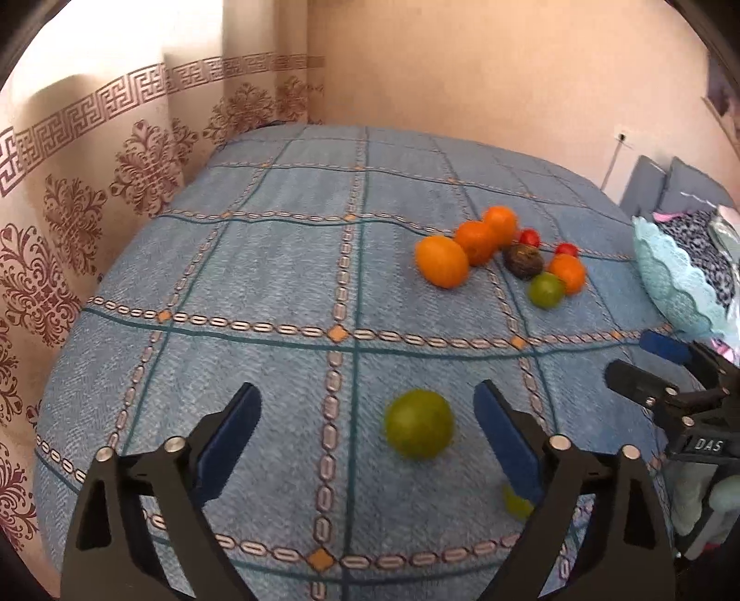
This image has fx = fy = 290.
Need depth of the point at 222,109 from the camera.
361mm from the camera.
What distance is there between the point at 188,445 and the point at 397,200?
~275mm
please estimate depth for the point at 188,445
62mm or so.
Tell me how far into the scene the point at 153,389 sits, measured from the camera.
Its depth is about 126mm.
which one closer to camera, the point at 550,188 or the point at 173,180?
Should be the point at 173,180.
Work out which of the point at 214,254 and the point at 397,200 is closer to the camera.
The point at 214,254, I think.
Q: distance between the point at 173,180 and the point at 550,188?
Just about 575mm.
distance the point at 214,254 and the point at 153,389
That's roughly 121mm.
